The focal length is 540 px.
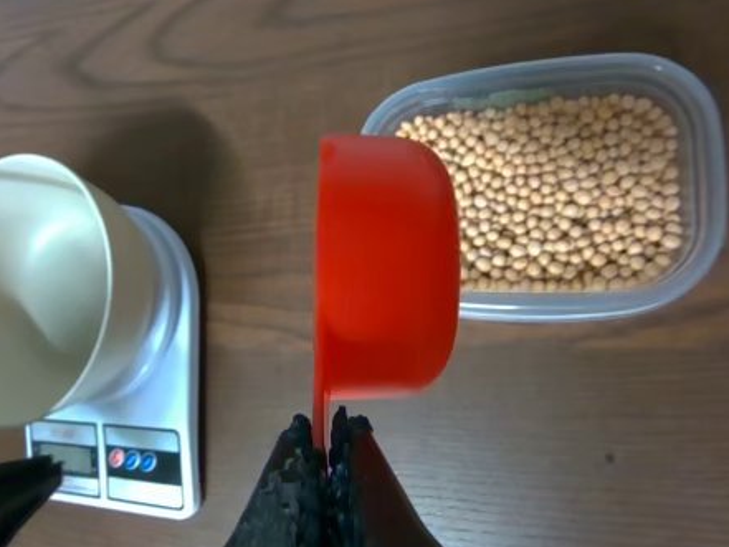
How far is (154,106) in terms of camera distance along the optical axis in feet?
1.352

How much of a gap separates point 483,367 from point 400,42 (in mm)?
215

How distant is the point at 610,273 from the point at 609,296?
0.064 ft

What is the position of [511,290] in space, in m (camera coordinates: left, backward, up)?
(-0.070, -0.268, -0.008)

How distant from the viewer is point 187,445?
34.8 centimetres

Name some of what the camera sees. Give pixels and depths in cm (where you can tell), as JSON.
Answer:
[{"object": "scoop", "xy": [389, 261]}, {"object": "beans", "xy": [562, 171], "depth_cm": 27.0}]

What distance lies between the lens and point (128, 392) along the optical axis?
0.359 meters

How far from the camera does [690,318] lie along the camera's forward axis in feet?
0.965

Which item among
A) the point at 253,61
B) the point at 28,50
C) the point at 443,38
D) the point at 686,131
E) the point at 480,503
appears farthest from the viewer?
the point at 28,50

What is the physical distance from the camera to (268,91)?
0.383 meters

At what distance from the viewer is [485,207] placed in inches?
11.03

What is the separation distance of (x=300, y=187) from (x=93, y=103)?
0.213m

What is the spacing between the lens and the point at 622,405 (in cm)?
29.8

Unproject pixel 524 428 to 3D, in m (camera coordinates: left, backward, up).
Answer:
(-0.089, -0.310, -0.087)

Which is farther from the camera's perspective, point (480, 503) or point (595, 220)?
point (480, 503)

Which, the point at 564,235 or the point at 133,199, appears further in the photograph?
the point at 133,199

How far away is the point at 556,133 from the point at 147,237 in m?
0.256

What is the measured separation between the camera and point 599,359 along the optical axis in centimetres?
30.4
